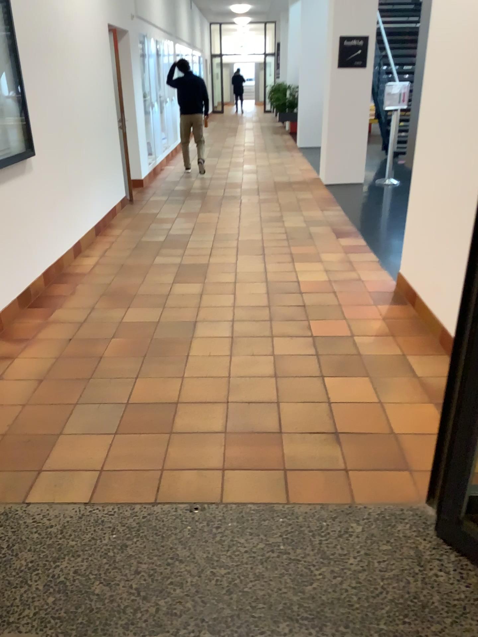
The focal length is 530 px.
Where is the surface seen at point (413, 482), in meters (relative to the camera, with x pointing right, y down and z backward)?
(0.69, 0.67, -2.08)

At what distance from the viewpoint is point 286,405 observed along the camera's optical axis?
258cm

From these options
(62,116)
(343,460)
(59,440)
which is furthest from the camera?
(62,116)

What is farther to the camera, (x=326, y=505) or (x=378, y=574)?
(x=326, y=505)

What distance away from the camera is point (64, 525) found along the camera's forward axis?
1.90 meters

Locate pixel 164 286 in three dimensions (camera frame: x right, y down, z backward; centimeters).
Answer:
(-58, -20, -414)

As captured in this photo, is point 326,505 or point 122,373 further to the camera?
point 122,373

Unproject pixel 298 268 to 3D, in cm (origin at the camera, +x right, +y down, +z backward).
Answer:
(51, -36, -445)

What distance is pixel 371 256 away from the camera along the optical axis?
4766 mm

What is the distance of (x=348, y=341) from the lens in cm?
323

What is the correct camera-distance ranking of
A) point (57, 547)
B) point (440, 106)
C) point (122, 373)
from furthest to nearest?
point (440, 106), point (122, 373), point (57, 547)

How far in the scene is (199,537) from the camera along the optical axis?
1851 millimetres

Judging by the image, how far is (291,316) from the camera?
3574 mm

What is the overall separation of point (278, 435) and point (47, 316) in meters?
2.04

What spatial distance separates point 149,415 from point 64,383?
1.97ft

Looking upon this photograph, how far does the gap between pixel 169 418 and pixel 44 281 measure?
229cm

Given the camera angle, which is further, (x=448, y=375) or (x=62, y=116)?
(x=62, y=116)

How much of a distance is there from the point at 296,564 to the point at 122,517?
0.65 metres

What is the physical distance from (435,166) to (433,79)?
570 mm

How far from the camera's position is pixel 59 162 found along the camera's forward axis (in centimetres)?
448

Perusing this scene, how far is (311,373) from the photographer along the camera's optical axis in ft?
9.42

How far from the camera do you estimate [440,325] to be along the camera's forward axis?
3.14m

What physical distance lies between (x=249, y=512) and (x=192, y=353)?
1277 mm
